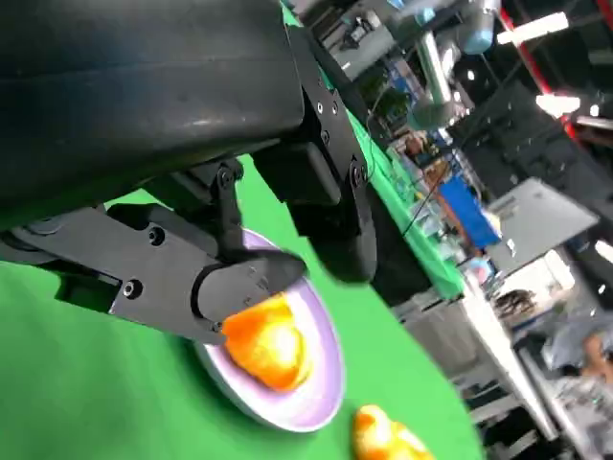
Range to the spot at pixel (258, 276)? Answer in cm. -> about 13.1 cm
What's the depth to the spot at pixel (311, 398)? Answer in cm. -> about 34.1 cm
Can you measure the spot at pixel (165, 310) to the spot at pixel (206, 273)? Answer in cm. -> about 1.6 cm
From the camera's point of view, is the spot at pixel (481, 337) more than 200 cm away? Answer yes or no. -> no
